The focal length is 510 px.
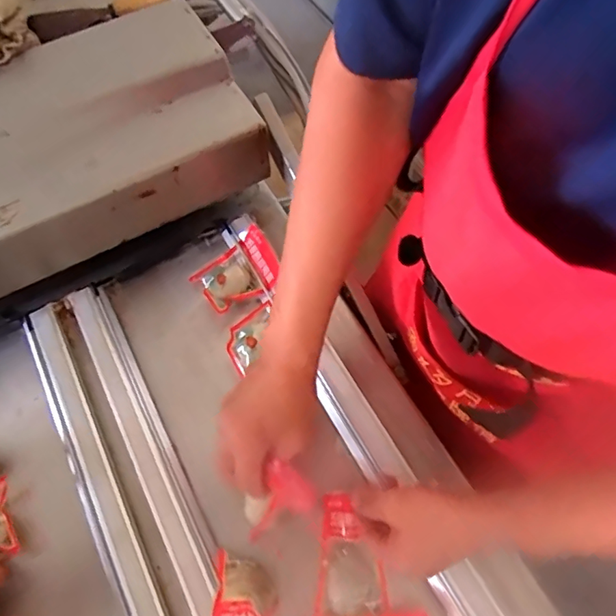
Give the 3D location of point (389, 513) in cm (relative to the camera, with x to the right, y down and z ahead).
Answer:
(6.8, 17.4, 44.3)

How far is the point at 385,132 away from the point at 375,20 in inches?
3.60

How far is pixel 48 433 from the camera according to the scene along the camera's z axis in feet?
2.01

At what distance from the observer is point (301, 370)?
43.9 centimetres

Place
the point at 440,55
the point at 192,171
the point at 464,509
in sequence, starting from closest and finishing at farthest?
the point at 440,55, the point at 464,509, the point at 192,171

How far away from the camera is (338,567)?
0.51 m

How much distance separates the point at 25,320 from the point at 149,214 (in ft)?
0.70

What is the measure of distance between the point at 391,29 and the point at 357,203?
0.441ft

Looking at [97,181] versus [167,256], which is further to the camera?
[167,256]

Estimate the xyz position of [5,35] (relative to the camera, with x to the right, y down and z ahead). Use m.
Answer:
(-0.384, -0.346, 0.610)

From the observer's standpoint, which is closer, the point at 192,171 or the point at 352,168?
the point at 352,168

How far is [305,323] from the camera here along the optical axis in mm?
439

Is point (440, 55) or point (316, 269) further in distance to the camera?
point (316, 269)

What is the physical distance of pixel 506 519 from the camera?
0.38 metres

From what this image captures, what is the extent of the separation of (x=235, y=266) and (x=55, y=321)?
0.802 feet

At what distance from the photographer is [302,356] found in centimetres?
43.9

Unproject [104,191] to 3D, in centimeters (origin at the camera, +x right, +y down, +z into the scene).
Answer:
(-24.0, -13.7, 57.9)

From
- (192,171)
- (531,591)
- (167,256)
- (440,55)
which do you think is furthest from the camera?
(167,256)

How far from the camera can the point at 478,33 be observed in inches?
9.49

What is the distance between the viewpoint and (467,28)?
0.25 meters

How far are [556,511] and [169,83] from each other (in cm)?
60.9

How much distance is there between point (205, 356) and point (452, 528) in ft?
1.20

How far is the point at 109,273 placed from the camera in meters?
0.68
